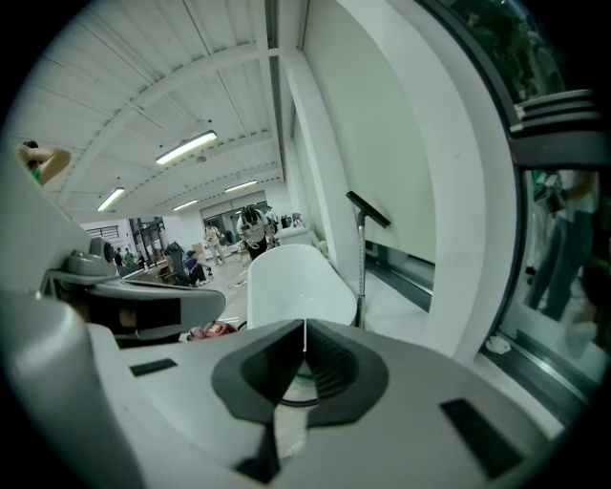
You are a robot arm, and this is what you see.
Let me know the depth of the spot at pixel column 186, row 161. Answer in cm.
It's about 237.9cm away.

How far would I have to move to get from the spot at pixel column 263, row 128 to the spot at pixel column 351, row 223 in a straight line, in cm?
About 282.1cm.

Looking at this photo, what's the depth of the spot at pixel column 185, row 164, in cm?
Depth: 240.2cm.

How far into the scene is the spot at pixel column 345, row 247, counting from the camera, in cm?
That's 104.0cm.

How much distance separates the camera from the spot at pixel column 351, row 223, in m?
Approximately 1.013m.

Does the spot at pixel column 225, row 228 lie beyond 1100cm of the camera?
No.

